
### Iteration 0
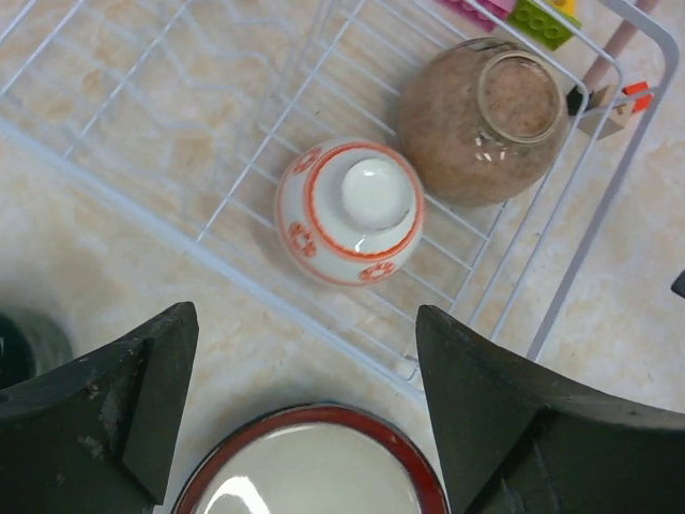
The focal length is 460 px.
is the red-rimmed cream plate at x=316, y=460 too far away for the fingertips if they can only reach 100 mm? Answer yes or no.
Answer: Yes.

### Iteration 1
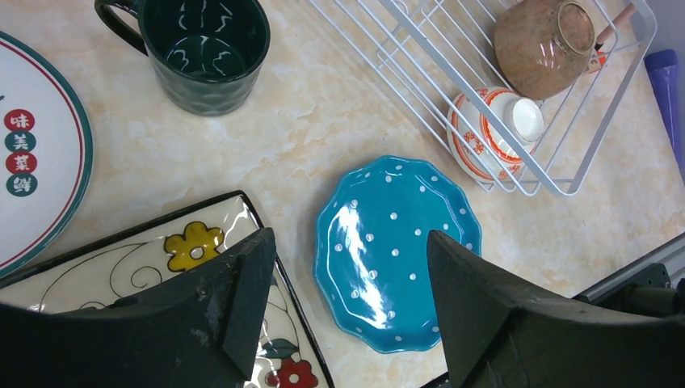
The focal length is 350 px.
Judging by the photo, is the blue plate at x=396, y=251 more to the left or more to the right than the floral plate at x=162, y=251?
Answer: right
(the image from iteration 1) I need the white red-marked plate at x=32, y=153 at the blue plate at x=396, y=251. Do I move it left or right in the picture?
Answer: right
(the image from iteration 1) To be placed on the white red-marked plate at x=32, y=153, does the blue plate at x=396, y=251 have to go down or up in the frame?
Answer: up
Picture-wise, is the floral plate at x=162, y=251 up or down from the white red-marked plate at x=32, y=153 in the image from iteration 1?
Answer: down
